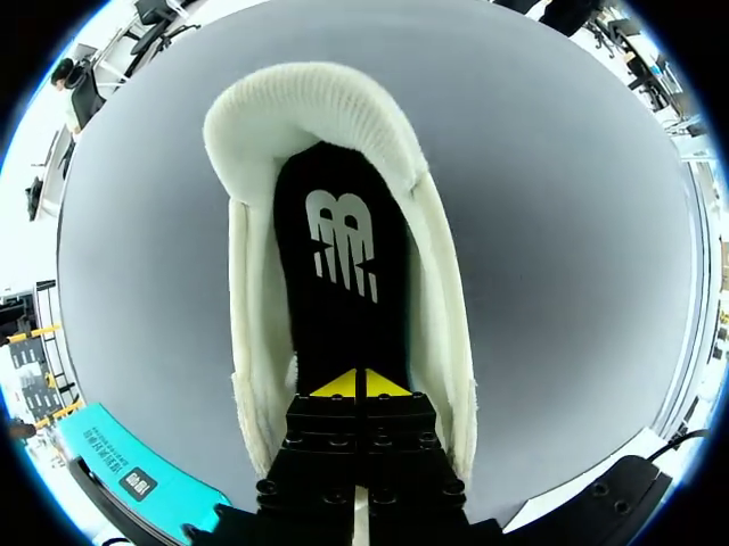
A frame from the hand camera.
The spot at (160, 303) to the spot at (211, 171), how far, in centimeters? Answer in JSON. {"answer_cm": 13}
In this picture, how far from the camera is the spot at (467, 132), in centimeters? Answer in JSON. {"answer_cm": 14}
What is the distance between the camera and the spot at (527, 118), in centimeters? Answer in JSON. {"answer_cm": 13}
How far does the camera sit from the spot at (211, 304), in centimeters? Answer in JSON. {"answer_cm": 16}
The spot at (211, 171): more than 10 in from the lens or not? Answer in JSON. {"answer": false}
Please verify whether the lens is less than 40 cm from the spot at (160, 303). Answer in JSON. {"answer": true}
